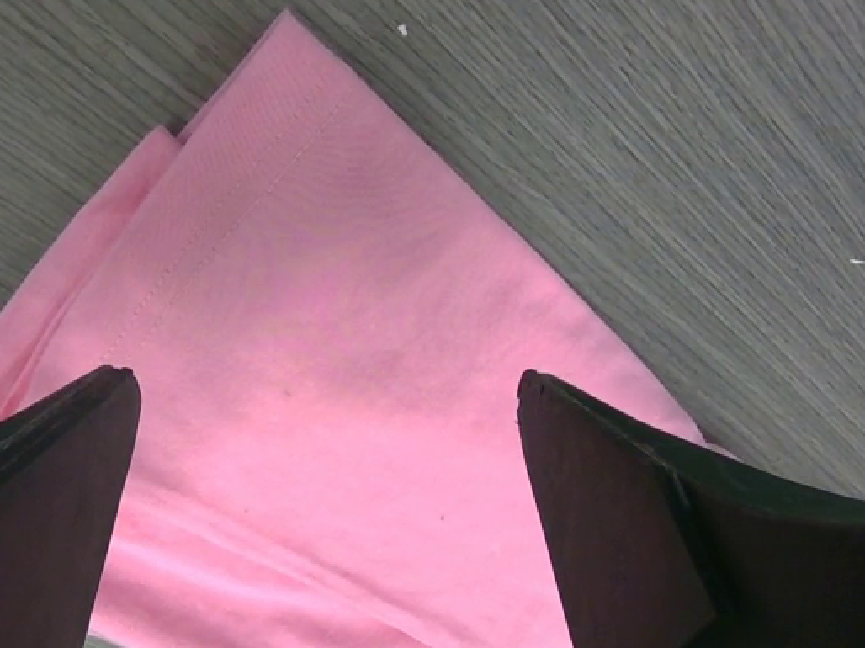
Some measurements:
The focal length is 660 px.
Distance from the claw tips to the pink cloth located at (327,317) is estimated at 2 inches.
